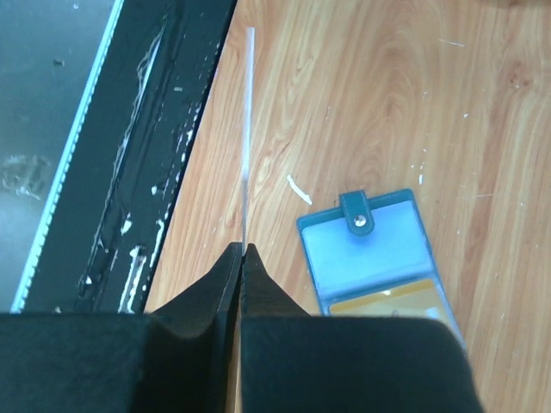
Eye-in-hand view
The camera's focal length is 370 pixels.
**Question:** For this image, determine the depth of point (x=531, y=392). Tell me briefly.
**Answer:** Roughly 11.8 inches from the viewpoint.

**Question:** depth from camera for point (x=52, y=54)
Answer in a sentence.
**Answer:** The camera is 15.1 inches from point (x=52, y=54).

**Question:** Point (x=135, y=144) is how far from the camera? Tell me briefly.
**Answer:** Estimated at 14.2 inches.

**Question:** Point (x=473, y=18) is how far from the camera? Answer in a sentence.
**Answer:** It's roughly 13.7 inches from the lens.

**Question:** what depth is point (x=368, y=280) at
Answer in a sentence.
**Answer:** It's 12.3 inches away.

**Question:** How far does the camera sit from point (x=449, y=234)? Answer in a sentence.
**Answer:** That's 12.7 inches.

